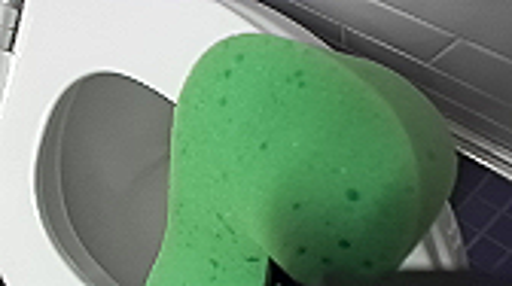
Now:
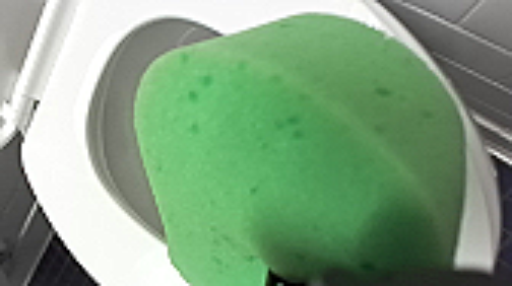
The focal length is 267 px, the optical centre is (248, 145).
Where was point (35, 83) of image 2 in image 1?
out of view
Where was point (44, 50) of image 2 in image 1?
out of view
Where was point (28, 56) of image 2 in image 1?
out of view
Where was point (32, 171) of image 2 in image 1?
out of view
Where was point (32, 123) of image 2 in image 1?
out of view
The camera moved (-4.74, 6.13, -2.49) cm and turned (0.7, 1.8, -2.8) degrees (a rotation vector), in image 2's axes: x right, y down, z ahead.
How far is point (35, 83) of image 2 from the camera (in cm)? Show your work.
Same point in image 1: out of view, so can't triangulate
Depth by eye ≈ 29.7 cm
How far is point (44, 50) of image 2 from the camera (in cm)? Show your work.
Same point in image 1: out of view, so can't triangulate
Depth by eye ≈ 28.7 cm
